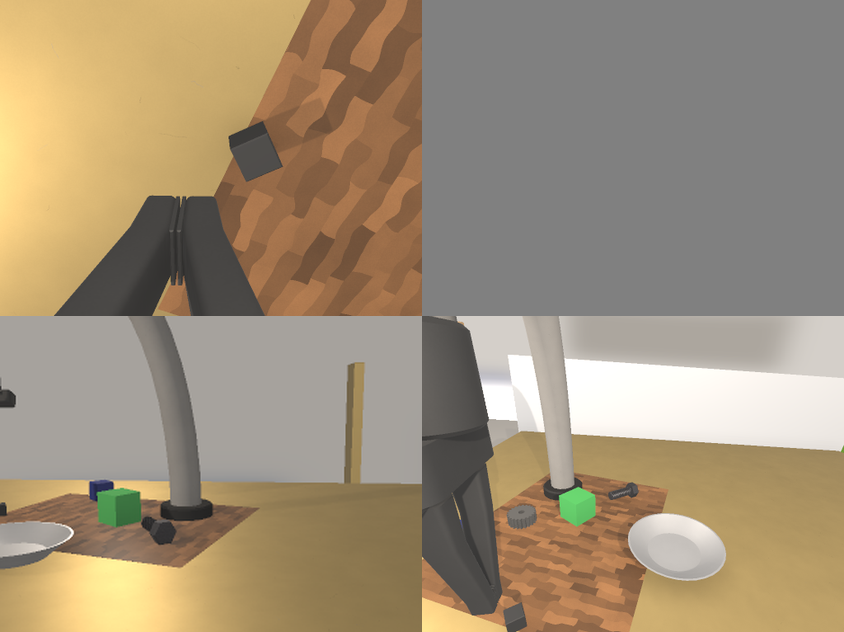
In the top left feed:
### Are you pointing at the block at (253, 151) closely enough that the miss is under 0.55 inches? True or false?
false

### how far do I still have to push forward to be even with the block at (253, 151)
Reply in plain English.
The block at (253, 151): 2.4 inches.

